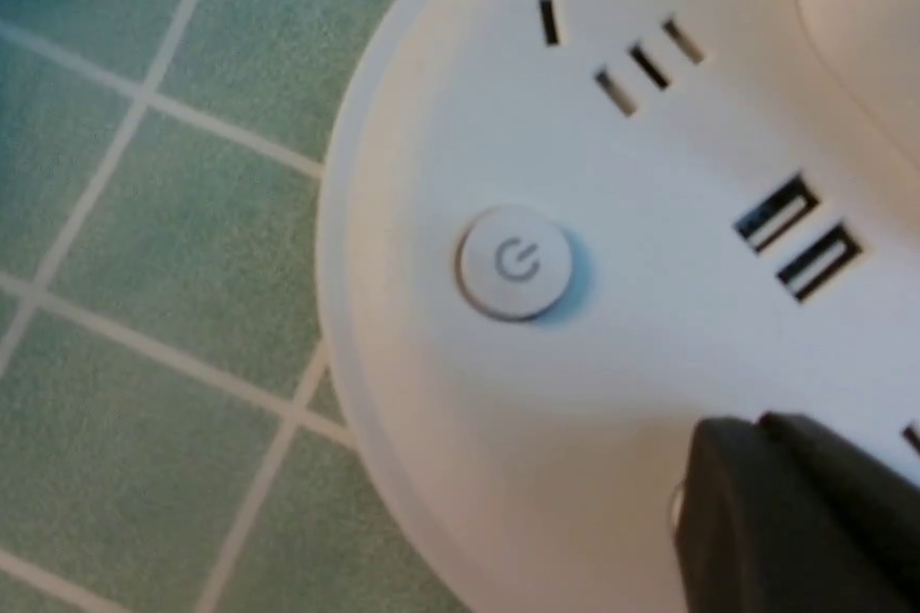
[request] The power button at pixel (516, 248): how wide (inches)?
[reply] I'd say 0.6 inches.
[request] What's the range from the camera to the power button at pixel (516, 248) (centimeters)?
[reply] The depth is 12.7 centimeters.
